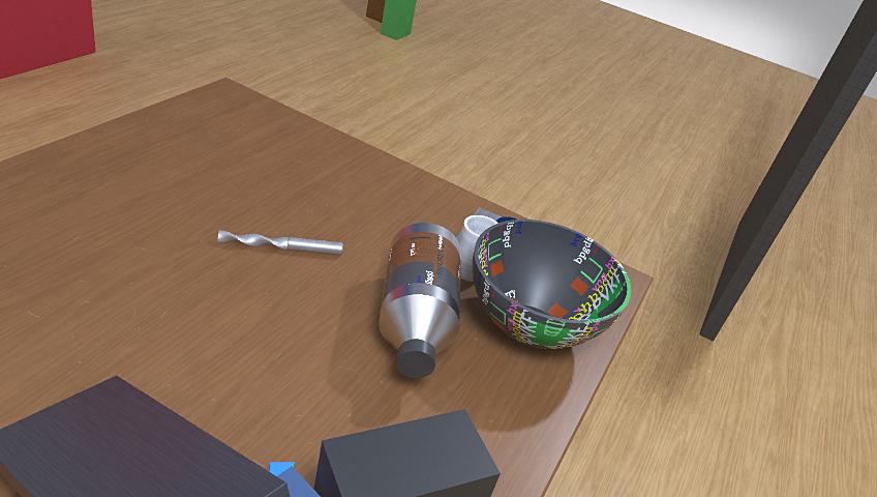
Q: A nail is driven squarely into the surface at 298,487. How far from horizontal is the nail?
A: 90°
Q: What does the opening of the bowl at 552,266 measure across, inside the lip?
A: 5 in
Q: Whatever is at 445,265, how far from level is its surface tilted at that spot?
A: 26°
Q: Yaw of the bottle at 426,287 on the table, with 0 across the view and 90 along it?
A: 88°
